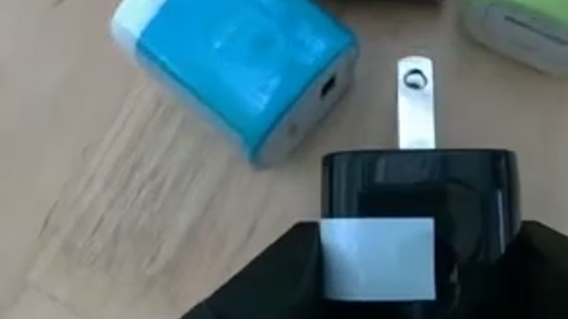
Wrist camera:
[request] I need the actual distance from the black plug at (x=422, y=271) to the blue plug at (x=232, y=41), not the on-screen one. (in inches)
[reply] 1.9 inches or so.
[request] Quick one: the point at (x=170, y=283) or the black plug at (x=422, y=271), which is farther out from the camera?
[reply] The point at (x=170, y=283) is further.
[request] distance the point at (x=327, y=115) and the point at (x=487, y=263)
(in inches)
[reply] Roughly 1.9 inches.
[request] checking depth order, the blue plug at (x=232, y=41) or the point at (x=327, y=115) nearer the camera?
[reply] Closer: the blue plug at (x=232, y=41)
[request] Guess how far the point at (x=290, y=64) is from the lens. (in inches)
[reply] That's 4.0 inches.
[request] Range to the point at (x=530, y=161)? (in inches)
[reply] The camera is 4.8 inches from the point at (x=530, y=161).
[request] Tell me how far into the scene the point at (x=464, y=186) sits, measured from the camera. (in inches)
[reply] It's about 3.7 inches away.
